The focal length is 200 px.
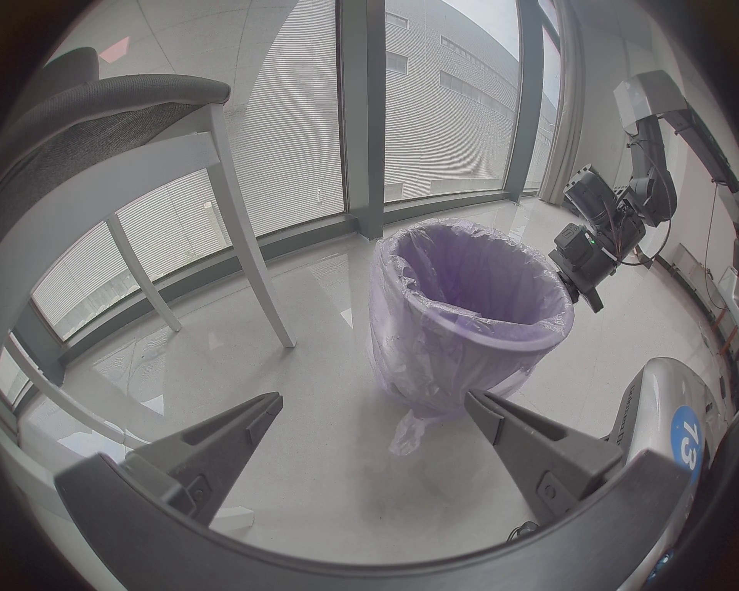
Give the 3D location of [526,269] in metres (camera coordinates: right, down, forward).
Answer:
(0.198, -0.034, 0.211)

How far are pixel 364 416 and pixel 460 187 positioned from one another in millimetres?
1274

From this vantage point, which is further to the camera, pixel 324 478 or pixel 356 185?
pixel 356 185

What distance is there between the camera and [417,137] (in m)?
0.721

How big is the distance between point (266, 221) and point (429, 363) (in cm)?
69.4

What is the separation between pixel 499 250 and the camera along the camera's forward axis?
247mm

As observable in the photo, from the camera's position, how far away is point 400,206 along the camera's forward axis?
85.3 centimetres

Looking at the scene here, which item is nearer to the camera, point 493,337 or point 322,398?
point 493,337

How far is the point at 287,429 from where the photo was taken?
10.74 inches

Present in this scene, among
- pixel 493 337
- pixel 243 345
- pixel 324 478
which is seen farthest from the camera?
pixel 243 345

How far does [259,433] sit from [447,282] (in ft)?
0.986

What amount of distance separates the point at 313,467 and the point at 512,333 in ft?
1.026

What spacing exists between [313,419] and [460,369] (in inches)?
10.36

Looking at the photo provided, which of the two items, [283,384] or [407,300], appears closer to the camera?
[407,300]

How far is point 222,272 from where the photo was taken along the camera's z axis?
0.547 m

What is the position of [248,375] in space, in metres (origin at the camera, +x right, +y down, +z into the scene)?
(-0.236, 0.153, 0.336)

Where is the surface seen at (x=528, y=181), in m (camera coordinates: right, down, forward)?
(1.593, -1.162, 1.485)

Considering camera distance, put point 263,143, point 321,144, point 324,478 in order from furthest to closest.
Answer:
point 321,144 → point 263,143 → point 324,478

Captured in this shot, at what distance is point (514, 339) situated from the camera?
114mm

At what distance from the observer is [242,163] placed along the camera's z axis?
47.0 cm

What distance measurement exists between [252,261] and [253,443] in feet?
0.781

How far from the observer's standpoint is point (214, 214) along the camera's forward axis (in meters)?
0.506

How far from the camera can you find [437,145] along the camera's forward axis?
0.794 metres
